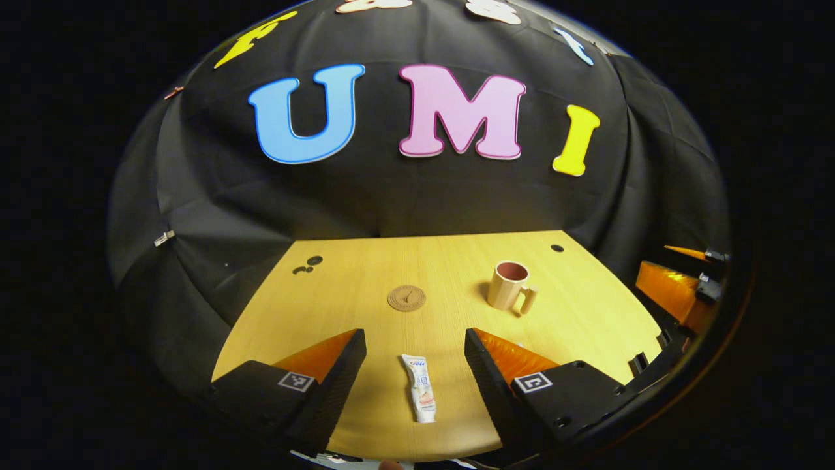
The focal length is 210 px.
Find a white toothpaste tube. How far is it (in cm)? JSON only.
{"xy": [420, 386], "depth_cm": 26.3}
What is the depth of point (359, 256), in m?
0.633
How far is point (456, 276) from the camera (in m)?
0.559
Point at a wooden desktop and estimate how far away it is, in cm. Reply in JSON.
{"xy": [364, 287], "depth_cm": 51.4}
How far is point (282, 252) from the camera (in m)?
0.661
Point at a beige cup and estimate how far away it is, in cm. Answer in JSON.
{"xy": [509, 285], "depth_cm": 39.5}
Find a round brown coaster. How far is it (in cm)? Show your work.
Pixel: (406, 297)
Edge pixels: (387, 298), (426, 298)
Apparent size = 426 - 387 = 39 px
Real size ≈ 9.3 cm
Depth = focal length · real size / apparent size = 210 · 9.3 / 39 = 50.1 cm
